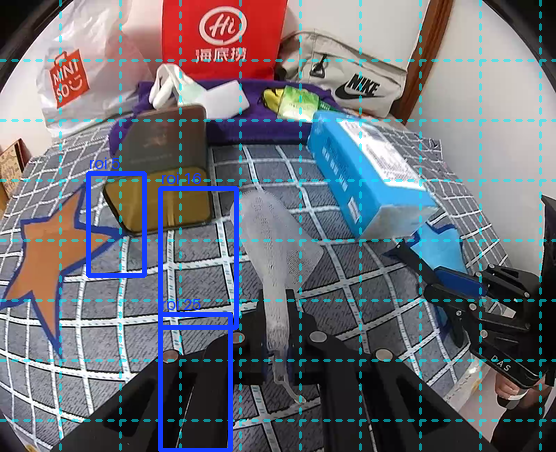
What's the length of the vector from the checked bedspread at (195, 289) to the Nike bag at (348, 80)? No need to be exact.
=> 49 centimetres.
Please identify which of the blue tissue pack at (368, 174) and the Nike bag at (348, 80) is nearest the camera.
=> The blue tissue pack.
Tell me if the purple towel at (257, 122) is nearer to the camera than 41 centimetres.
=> Yes.
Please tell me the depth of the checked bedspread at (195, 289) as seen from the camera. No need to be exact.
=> 14 centimetres.
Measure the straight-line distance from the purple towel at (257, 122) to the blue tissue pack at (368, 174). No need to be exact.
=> 14 centimetres.
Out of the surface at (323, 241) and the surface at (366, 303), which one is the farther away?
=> The surface at (323, 241).
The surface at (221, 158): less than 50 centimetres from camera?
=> Yes.
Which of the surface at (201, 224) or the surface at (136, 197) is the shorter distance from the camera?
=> The surface at (136, 197).
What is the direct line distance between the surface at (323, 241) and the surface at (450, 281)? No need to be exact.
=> 13 centimetres.
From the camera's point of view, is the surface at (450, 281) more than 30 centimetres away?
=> No.
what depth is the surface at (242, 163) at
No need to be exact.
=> 22 centimetres.
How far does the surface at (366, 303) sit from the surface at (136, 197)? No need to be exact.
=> 19 centimetres.
